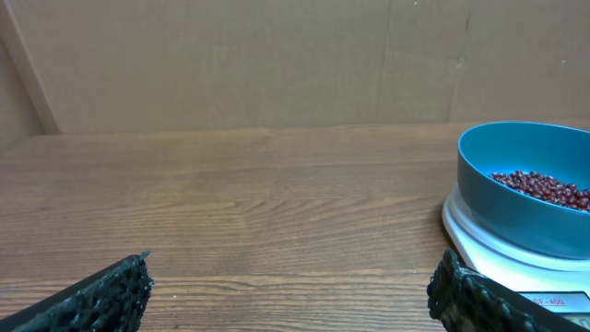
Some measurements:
- Quick one: depth of the surface at column 246, row 260 in centimetres? Roughly is fine.
- 31 centimeters
- Report the depth value at the surface at column 331, row 32. I need it in centimetres. Roughly is fine.
- 53 centimeters
- Does the surface at column 61, row 138 appear closer to the camera than the surface at column 167, row 207 in this picture? True or false?
- False
